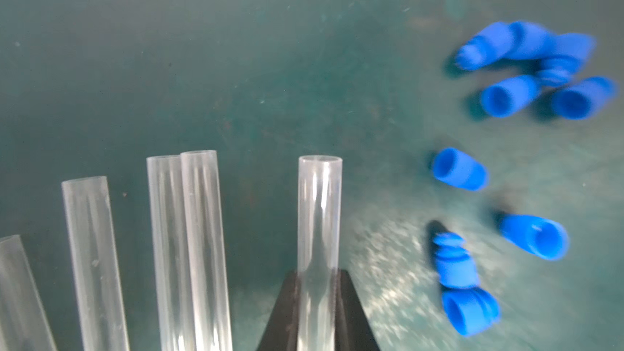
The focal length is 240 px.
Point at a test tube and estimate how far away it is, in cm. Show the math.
Position in the image: (199, 162)
Edges: (190, 265), (225, 262)
Size in the image = sqrt((225 - 190)^2 + (265 - 262)^2) = 35 px
Physical size: about 1.6 cm
Depth = focal length * physical size / size in the image = 240 * 1.6 / 35 = 11.0 cm
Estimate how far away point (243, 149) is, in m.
0.12
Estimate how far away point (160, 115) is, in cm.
11.6
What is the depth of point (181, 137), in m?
0.12
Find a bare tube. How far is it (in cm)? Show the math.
Position in the image: (86, 192)
Edges: (74, 281), (119, 275)
Size in the image = sqrt((119 - 74)^2 + (281 - 275)^2) = 45 px
Physical size: about 2.0 cm
Depth = focal length * physical size / size in the image = 240 * 2.0 / 45 = 10.7 cm
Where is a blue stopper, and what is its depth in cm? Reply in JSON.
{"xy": [506, 97], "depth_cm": 11.0}
